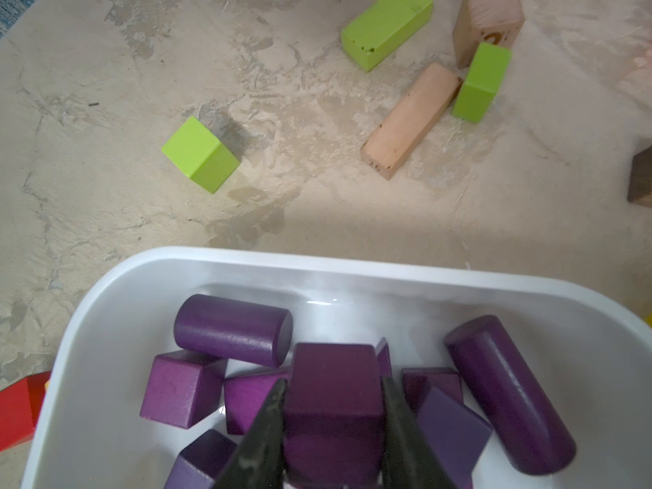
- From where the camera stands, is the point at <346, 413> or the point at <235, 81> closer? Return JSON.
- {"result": "point at <346, 413>"}
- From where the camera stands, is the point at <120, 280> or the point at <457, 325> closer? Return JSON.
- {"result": "point at <120, 280>"}
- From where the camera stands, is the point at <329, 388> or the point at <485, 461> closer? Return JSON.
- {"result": "point at <329, 388>"}
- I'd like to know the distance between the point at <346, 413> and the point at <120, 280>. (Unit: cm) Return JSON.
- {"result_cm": 12.0}
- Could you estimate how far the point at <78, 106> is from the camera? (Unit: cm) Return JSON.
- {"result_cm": 24.4}
